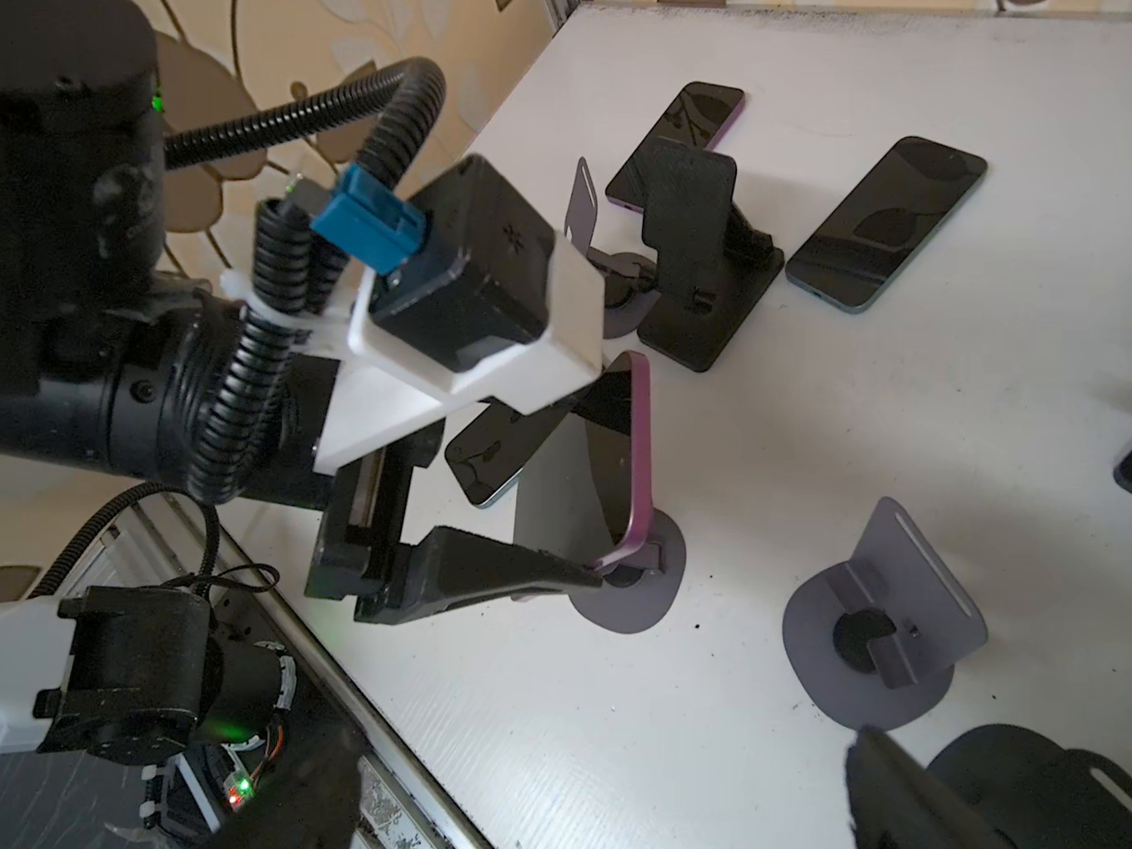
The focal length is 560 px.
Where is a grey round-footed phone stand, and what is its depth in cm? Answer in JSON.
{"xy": [640, 590], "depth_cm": 37.2}
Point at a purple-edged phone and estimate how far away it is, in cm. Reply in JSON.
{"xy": [707, 107], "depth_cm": 53.5}
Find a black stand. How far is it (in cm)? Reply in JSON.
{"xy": [962, 819], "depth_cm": 7.3}
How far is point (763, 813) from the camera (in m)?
0.299
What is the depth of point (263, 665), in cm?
40.5
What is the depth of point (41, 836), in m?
0.447
